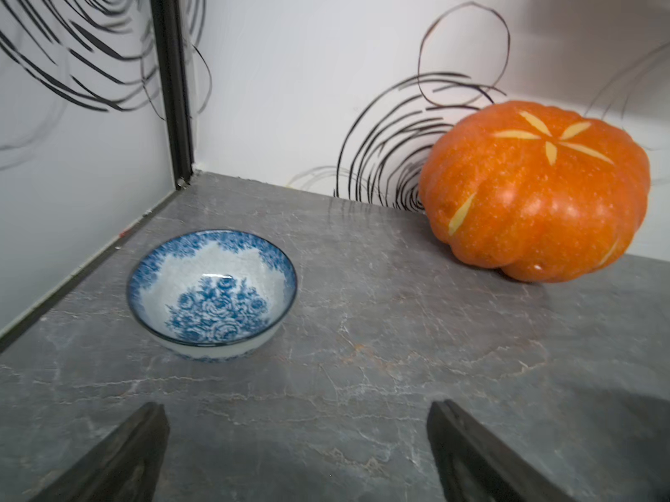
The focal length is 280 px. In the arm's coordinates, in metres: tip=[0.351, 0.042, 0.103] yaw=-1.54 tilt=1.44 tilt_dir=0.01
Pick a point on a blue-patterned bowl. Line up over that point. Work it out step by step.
Blue-patterned bowl: at (211, 290)
Where the gripper would land: below the image
Gap right in the image: about -0.066 m
Gap up in the image: about 0.139 m
Image right, in the arm's axes = (cos(yaw), sin(yaw)) = (cos(-1.54), sin(-1.54)) = (0.031, -1.000)
Image up, in the arm's axes = (-sin(yaw), cos(yaw)) = (1.000, 0.031)
Move = gap right * image right + gap up * image up = -0.066 * (0.031, -1.000) + 0.139 * (1.000, 0.031) = (0.137, 0.070) m
Target = tip + move = (0.351, 0.042) + (0.137, 0.070) = (0.488, 0.112) m
Distance to move = sqrt(0.137^2 + 0.070^2) = 0.154 m
Already lined up (within 0.02 m)? 0.154 >= 0.02, so no
